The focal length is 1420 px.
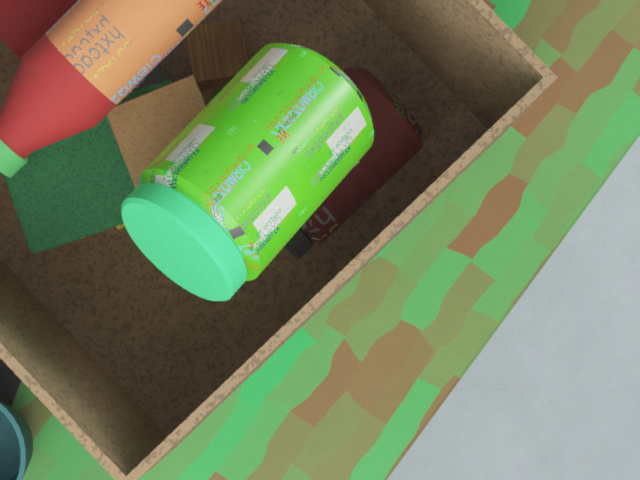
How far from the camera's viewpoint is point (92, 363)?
902 millimetres

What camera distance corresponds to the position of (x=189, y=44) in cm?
90.2

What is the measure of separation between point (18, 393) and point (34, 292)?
0.219ft

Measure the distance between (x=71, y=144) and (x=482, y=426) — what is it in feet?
3.439

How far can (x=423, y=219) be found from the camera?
935 mm

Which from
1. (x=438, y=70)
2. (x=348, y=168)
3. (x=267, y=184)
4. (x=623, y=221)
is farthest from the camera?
(x=623, y=221)

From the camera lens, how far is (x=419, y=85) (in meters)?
0.937

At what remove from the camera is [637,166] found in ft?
5.868

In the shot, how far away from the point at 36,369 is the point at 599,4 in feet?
1.480

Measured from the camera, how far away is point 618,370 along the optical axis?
1774mm

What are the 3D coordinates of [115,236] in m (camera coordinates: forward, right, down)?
(0.931, -0.134, -0.002)

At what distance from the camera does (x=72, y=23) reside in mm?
768

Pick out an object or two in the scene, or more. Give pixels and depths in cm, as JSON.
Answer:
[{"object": "block", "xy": [217, 52], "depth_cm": 90.2}]

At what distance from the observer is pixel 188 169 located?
69.9 cm

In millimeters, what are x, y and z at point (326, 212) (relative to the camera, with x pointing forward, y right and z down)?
(871, 4, -17)

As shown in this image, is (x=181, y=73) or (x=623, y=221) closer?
(x=181, y=73)

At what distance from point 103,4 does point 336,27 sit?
217mm

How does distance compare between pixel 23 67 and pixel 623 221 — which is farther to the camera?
pixel 623 221
